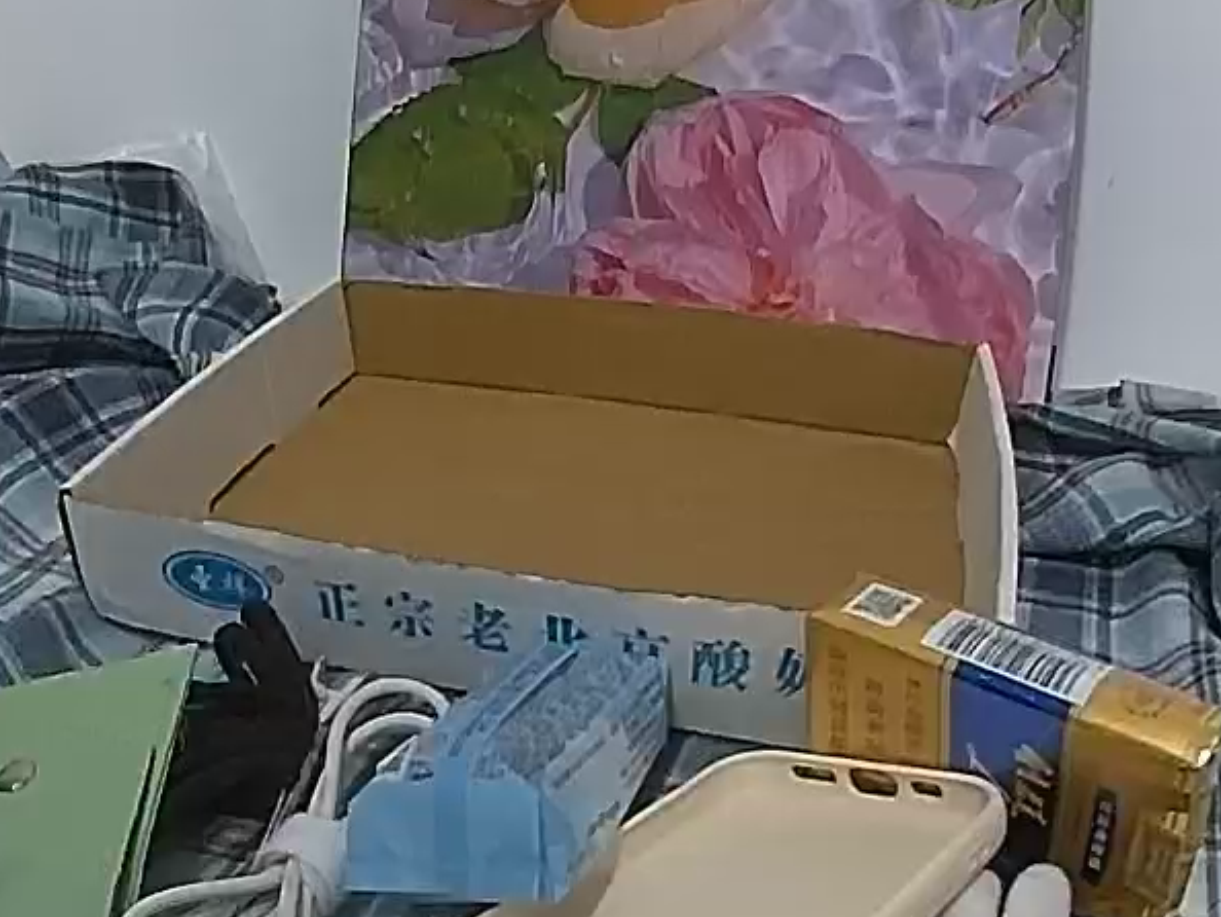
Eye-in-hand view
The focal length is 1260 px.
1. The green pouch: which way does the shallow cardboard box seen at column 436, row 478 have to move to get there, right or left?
left
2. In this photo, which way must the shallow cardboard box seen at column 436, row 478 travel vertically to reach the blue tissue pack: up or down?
down
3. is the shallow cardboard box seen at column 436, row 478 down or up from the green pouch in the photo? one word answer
up
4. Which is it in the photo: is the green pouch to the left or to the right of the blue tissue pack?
left
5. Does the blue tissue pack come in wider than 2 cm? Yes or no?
Yes
